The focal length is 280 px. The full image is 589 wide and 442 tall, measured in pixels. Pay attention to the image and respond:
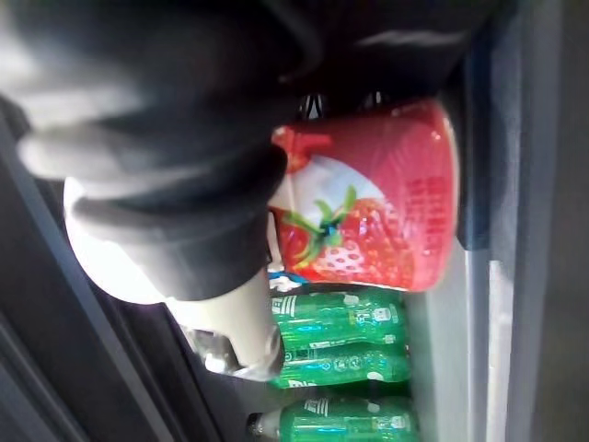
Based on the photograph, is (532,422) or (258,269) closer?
(258,269)

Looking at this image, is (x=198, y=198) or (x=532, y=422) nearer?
(x=198, y=198)

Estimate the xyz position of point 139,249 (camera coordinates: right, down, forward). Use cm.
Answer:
(-3.3, 0.4, 6.2)

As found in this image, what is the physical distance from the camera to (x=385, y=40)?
69 millimetres

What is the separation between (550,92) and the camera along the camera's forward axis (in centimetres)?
6.8

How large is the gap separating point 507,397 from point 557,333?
0.040 metres

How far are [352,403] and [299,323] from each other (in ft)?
0.523

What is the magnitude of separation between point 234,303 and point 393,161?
62mm

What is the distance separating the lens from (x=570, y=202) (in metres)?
0.076

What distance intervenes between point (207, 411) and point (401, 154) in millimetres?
648

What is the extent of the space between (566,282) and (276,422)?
1.506 ft

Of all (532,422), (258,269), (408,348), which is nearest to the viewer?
(258,269)

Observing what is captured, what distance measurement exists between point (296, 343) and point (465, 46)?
346 mm

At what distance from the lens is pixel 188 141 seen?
0.163 feet

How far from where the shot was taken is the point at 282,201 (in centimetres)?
9.1

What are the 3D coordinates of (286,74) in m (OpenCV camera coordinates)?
(0.000, -0.035, 0.063)

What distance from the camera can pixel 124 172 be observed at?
2.04 inches

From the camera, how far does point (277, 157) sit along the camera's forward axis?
0.069 m

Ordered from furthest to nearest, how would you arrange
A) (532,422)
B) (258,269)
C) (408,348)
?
1. (408,348)
2. (532,422)
3. (258,269)

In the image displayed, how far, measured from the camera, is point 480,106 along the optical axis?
83mm

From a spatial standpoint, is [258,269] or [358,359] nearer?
[258,269]

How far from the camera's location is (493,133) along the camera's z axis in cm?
8.3

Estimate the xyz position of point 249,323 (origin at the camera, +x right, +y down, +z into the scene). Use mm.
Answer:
(-12, 29, 86)
